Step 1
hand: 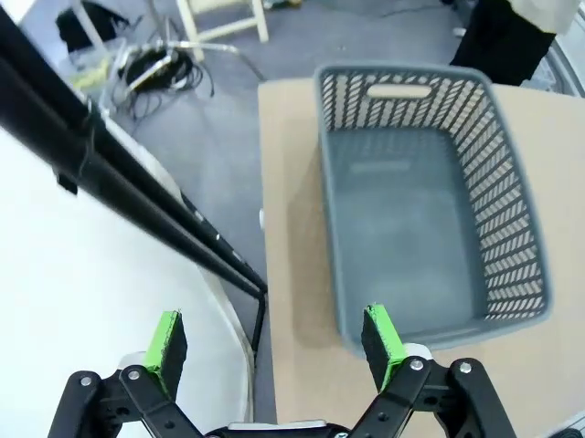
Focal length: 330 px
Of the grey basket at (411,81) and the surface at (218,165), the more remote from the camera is the surface at (218,165).
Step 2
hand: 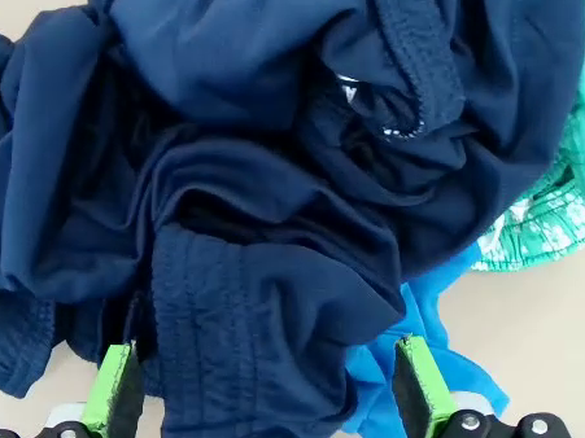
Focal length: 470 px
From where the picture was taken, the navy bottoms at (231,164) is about 168 millimeters away.
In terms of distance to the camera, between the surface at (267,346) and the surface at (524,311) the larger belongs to the surface at (524,311).
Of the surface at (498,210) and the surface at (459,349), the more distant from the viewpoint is the surface at (459,349).
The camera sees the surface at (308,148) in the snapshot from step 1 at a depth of 447 millimeters.
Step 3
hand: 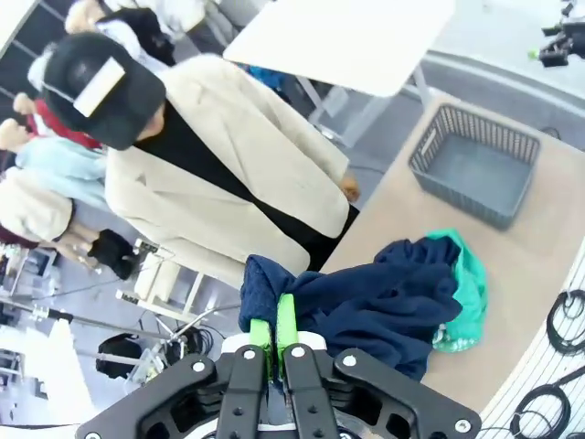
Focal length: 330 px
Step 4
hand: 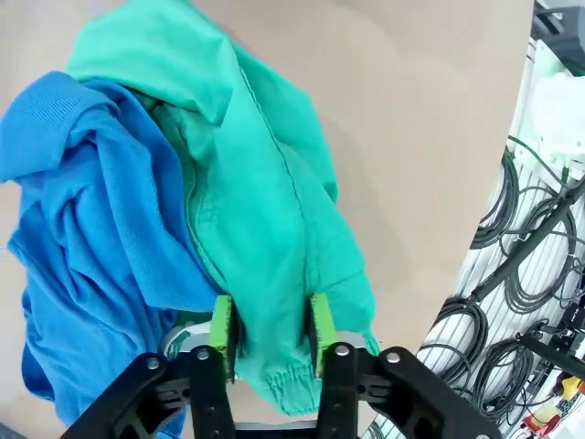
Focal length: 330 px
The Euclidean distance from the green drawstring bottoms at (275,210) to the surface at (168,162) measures 66 millimeters.
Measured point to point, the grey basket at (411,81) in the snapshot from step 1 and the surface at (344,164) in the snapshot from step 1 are 141 millimeters apart.
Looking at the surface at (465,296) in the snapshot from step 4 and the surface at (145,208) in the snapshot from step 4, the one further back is the surface at (465,296) in the snapshot from step 4.
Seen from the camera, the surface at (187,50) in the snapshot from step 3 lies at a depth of 3880 millimeters.
